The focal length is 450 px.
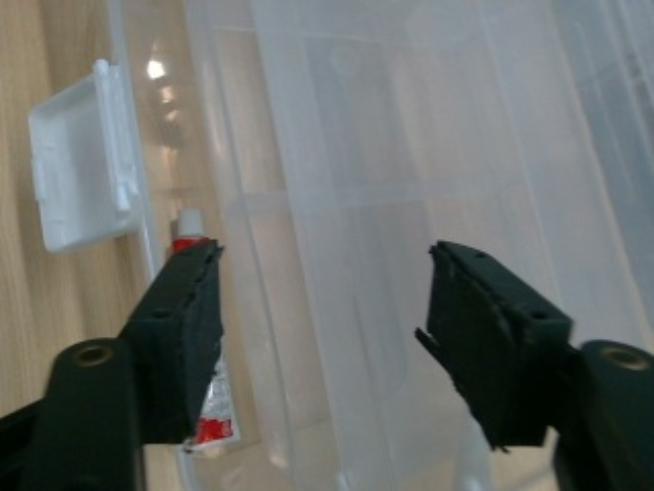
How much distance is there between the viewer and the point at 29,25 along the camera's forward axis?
9.59 inches

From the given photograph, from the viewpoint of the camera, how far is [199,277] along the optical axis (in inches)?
3.39

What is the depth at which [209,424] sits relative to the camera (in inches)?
9.23

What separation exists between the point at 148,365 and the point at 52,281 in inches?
7.49

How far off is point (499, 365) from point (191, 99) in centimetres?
26.3

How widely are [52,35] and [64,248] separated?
154 millimetres

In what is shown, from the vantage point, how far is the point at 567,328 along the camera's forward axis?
74 mm

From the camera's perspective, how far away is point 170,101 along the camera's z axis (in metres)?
0.28

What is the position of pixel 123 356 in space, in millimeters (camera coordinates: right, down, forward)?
(-31, 17, 65)

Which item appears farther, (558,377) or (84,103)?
(84,103)

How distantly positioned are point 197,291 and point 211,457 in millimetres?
196

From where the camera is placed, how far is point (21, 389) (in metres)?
0.20

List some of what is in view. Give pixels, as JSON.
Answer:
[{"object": "small red-and-white tube", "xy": [207, 408]}]

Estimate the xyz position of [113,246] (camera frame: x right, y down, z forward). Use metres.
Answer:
(-0.121, 0.001, 0.241)

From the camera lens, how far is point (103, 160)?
0.17 meters

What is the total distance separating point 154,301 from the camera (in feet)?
0.25

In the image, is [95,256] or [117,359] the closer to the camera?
[117,359]

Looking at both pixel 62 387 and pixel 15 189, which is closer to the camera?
pixel 62 387
